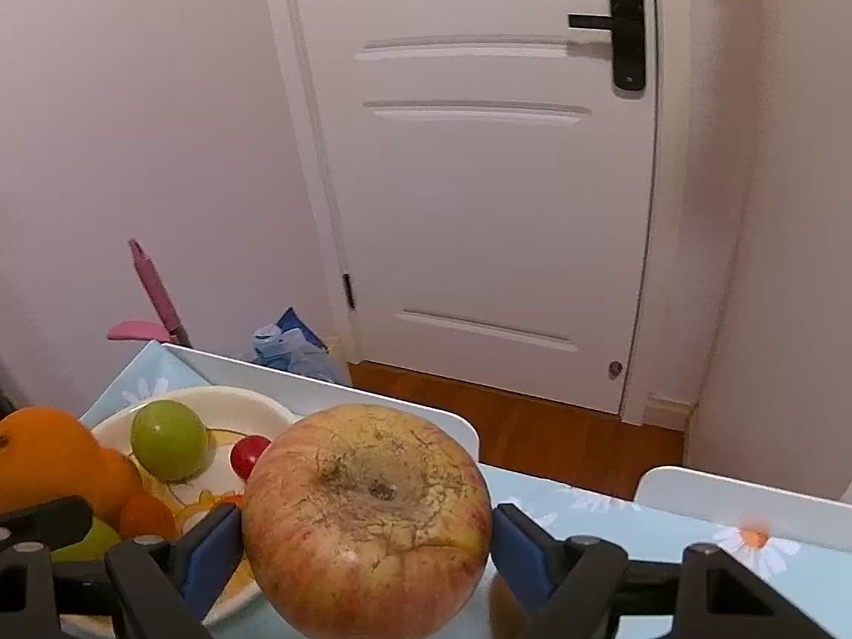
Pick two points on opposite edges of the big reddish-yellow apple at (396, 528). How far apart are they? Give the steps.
True size ≈ 5.7 cm
Edges: (243, 528), (489, 528)
Size in the image = 489 − 243 = 246 px
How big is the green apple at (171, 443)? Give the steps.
True size ≈ 5.7 cm
Edges: (146, 404), (192, 476)
Size in the image = √((192 − 146)² + (476 − 404)²) = 85 px
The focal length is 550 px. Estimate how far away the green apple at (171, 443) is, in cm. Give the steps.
Depth = focal length × true size / size in the image = 550 × 5.7 / 85 = 36.9 cm
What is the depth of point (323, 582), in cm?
11.0
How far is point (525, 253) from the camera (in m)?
1.173
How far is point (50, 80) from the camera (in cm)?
66.4
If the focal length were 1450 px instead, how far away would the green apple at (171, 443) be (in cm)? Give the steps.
Depth = focal length × true size / size in the image = 1450 × 5.7 / 85 = 97.2 cm
